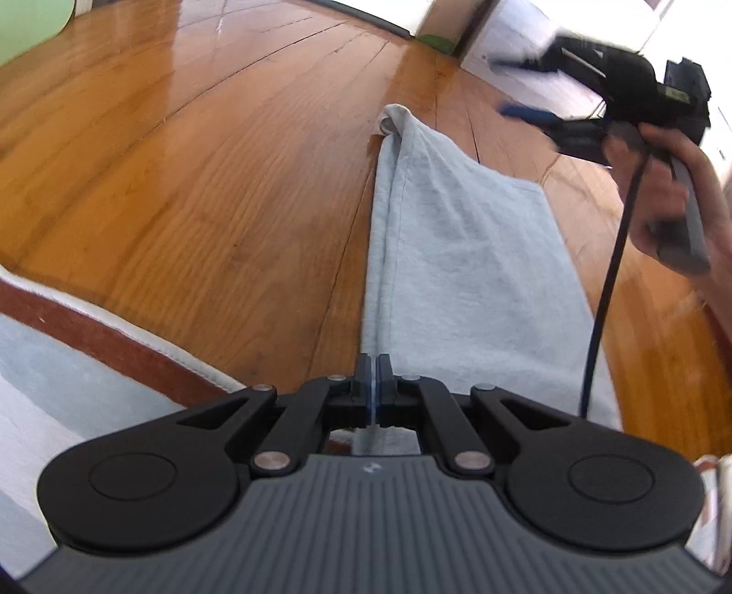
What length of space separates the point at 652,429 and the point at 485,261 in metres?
0.293

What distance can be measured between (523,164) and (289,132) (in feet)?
1.305

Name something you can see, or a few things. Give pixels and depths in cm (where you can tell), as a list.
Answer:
- pale green wall (27, 33)
- glossy wooden plank floor (192, 192): 20.2 cm
- doorway (526, 55)
- rug (69, 366)

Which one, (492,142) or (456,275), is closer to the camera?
(456,275)

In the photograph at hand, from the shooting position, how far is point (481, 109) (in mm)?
604

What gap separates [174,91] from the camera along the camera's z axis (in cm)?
26.0

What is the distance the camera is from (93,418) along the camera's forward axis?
10.5 centimetres

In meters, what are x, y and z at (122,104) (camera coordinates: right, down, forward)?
(-0.233, -0.178, 0.221)

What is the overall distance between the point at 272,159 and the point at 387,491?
0.842 feet

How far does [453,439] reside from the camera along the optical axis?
70 millimetres

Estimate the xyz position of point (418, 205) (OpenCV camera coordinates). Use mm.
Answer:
(41, -76, 285)

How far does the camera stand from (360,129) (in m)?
0.336

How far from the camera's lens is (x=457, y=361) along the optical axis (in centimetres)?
20.0

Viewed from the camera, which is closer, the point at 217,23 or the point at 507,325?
the point at 507,325

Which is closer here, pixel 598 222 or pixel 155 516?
pixel 155 516

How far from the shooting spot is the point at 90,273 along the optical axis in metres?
0.142

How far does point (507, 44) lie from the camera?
770mm

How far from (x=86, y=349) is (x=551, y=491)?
7.10 inches
